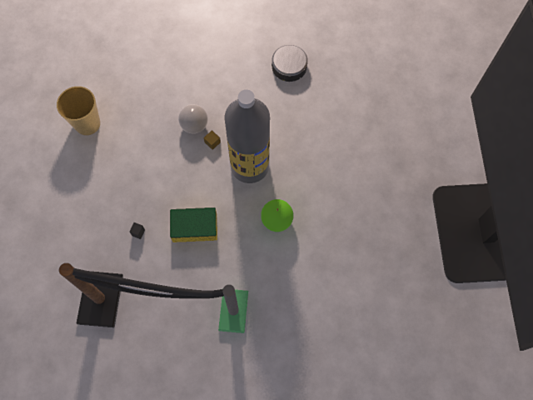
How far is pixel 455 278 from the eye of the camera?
135.9cm

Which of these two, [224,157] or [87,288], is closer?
[87,288]

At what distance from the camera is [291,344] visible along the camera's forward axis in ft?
4.33

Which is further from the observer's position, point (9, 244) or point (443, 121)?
point (443, 121)

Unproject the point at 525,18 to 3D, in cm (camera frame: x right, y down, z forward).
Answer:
(44.0, -30.8, 109.4)

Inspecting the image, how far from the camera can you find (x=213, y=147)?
146.8 centimetres

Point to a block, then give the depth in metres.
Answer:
(136, 230), 1.370 metres

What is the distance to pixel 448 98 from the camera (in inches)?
59.85

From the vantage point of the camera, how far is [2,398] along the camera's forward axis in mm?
1281

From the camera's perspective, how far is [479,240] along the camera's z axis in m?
1.39

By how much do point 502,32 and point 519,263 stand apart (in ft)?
2.23

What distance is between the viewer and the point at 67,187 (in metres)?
1.44

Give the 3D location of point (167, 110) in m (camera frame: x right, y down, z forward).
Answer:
(-0.231, -0.210, 1.507)

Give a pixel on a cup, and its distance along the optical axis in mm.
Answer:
(79, 107), 1477 mm

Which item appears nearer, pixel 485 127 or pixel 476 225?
pixel 485 127

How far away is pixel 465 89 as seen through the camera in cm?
152.9

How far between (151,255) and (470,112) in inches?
31.58

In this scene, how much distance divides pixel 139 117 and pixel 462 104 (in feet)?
2.49

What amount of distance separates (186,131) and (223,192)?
0.16 m
